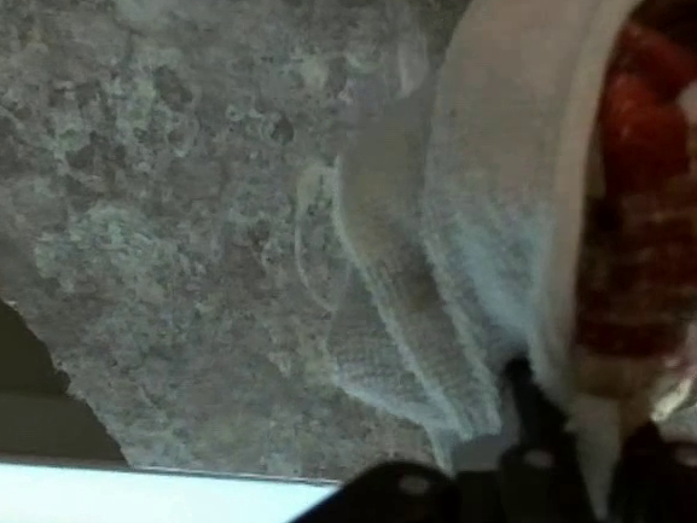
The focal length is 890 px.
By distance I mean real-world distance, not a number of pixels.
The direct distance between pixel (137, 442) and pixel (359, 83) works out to twenty-one centimetres.
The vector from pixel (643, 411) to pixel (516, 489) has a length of four centimetres.
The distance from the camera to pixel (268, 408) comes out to forty-one centimetres.
